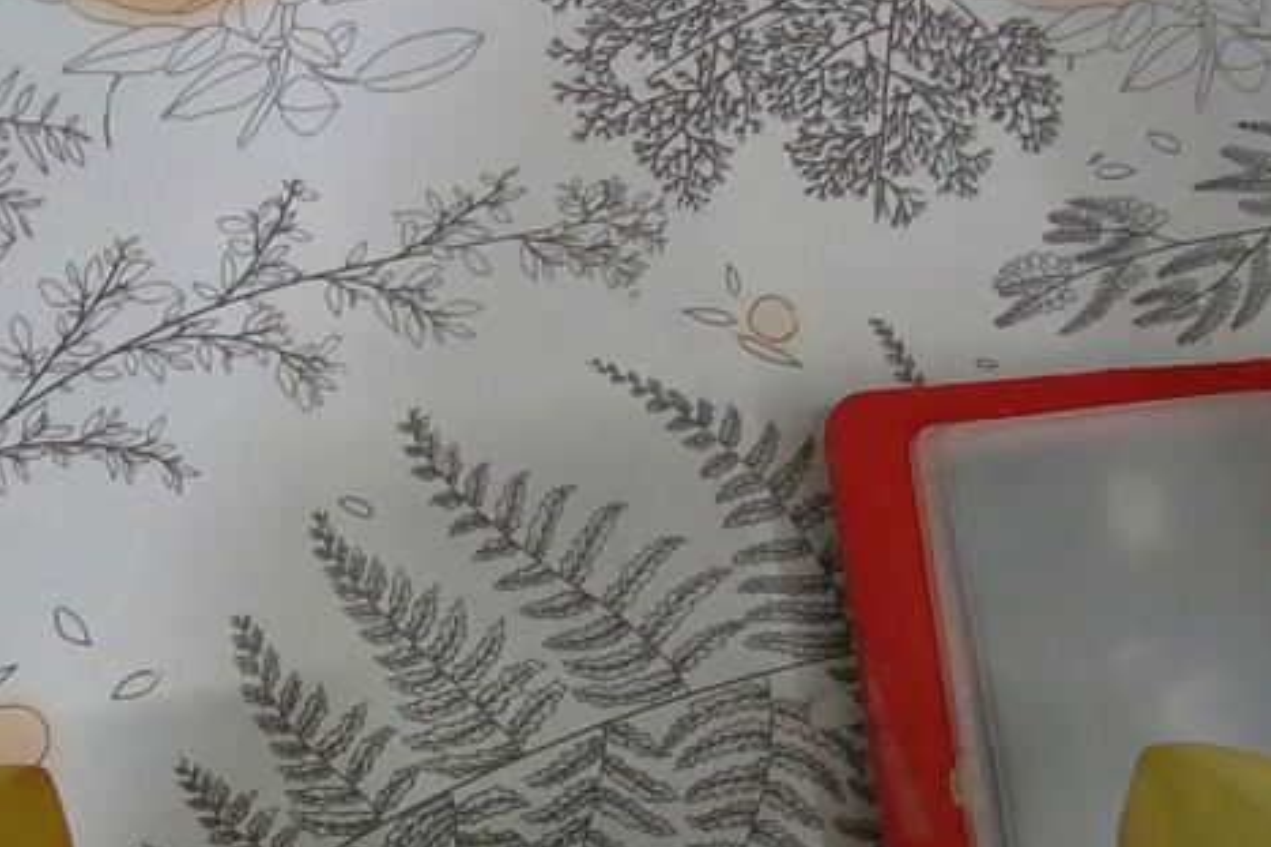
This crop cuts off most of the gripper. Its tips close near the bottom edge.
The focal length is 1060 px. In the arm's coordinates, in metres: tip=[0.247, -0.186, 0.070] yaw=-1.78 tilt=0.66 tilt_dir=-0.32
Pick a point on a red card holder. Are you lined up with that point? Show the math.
Red card holder: pixel (883, 695)
Where the gripper would land, going straight down: (556, 748)
Offset right in the picture ≈ 0.042 m
Offset up in the picture ≈ 0.007 m
Picture right, in the arm's axes = (cos(yaw), sin(yaw)) = (cos(-1.78), sin(-1.78)) = (-0.208, -0.978)
Picture up, in the arm's axes = (-sin(yaw), cos(yaw)) = (0.978, -0.208)
Move = offset right × picture right + offset up × picture up = 0.042 × (-0.208, -0.978) + 0.007 × (0.978, -0.208) = (-0.002, -0.043) m
Target = tip + move = (0.247, -0.186) + (-0.002, -0.043) = (0.245, -0.229) m
Distance to move = √((-0.002)² + (-0.043)²) = 0.043 m
Lined up (within 0.02 m)? 0.043 ≥ 0.02, so no
